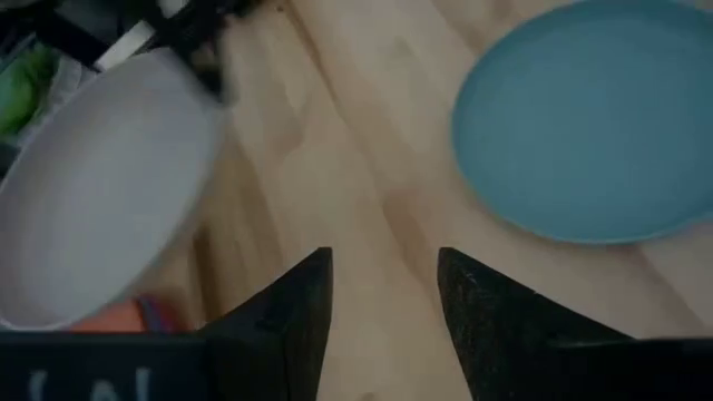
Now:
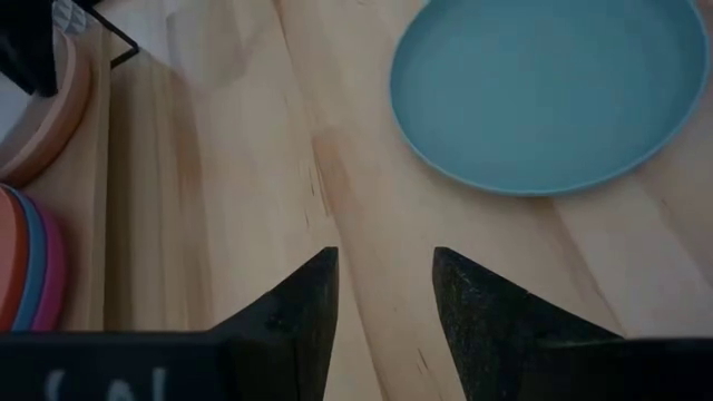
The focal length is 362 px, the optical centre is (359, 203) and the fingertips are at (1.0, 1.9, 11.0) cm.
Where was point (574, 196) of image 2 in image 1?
[660, 241]
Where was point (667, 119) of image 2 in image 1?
out of view
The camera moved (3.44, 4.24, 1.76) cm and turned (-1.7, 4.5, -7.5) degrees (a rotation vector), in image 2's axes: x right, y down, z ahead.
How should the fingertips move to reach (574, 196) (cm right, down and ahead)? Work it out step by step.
Same point in image 1: (660, 241)
Lens distortion: small
Corrected for the turn = (660, 241) rotated by (1.7, -4.5, 7.5) degrees = (608, 263)
Shift in y = 263 - 196 = 67 px
Pixels from centre = 263 - 203 = 60 px
Depth = (focal length × move down - pixels from centre × move ahead) / shift = (362 × 4.24 - 60 × 1.76) / 67 = (1534.88 - 105.6) / 67 = 1429.28 / 67 = 21.3 cm
Right of the camera = (x - centre x) × depth / focal length = (574 - 359) × 21.3 / 362 = 12.7 cm
Down from the camera = (y - centre y) × depth / focal length = (196 - 203) × 21.3 / 362 = -0.4 cm
From the fingertips = (right, down, depth) - fingertips = (12.7, -0.4, 21.3) - (1.0, 1.9, 11.0) = (11.7, -2.3, 10.3) cm
Between the fingers? no
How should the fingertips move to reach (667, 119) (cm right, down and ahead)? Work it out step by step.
Same point in image 1: out of view, so can't triangulate
Depth ≈ 20.6 cm
Right of the camera ≈ 17.8 cm
Down from the camera ≈ -4.9 cm
From the fingertips = (right, down, depth) - fingertips = (17.8, -4.9, 20.6) - (1.0, 1.9, 11.0) = (16.8, -6.8, 9.6) cm
Between the fingers? no
